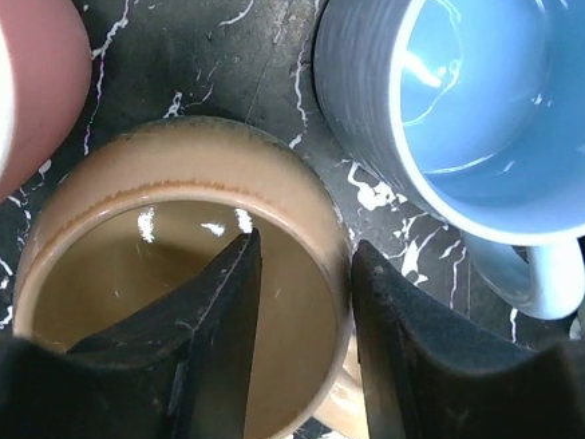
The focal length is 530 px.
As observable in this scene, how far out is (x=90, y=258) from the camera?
17.4cm

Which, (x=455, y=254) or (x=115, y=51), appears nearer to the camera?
(x=115, y=51)

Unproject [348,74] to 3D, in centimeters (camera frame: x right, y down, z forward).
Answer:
(1.7, -4.3, 15.4)

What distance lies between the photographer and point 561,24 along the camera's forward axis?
17.1 centimetres

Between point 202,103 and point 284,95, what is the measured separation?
0.032m

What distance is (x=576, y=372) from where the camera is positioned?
3.3cm

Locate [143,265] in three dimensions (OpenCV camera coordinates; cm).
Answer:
(-5.8, 1.8, 20.8)

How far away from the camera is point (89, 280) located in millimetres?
173

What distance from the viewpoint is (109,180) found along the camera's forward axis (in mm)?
134

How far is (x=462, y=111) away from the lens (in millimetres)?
210

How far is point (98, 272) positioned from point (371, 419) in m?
0.114

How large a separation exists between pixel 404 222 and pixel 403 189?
0.078 metres

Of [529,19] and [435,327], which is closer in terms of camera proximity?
[435,327]

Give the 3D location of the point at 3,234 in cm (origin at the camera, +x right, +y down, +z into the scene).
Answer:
(-11.6, 0.6, 21.4)

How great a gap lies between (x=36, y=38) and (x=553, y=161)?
6.06 inches

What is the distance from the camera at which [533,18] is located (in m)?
0.183

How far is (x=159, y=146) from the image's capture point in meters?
0.142

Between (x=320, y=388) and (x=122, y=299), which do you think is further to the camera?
(x=122, y=299)

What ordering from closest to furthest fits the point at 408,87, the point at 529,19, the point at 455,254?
the point at 529,19 → the point at 408,87 → the point at 455,254

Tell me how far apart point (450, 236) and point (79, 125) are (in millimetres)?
163

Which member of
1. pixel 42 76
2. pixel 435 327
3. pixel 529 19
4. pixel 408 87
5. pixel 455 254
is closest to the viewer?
pixel 435 327

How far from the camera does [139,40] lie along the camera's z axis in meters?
0.194

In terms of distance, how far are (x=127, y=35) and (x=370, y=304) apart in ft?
0.478
